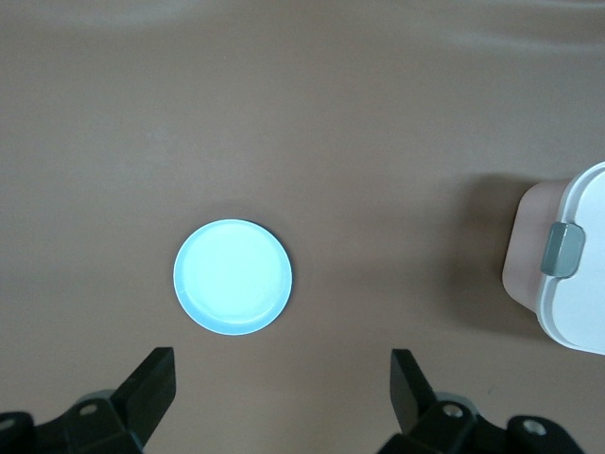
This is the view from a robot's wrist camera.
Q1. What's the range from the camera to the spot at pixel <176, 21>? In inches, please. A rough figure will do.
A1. About 22 inches.

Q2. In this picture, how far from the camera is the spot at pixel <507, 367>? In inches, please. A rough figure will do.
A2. About 24 inches.

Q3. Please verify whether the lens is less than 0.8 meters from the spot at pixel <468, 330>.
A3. Yes.

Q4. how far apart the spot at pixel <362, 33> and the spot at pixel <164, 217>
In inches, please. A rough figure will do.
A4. About 16 inches.

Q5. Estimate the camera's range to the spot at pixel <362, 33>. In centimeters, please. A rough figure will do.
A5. About 55 centimeters.

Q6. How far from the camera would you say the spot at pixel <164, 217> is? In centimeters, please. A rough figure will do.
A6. About 58 centimeters.

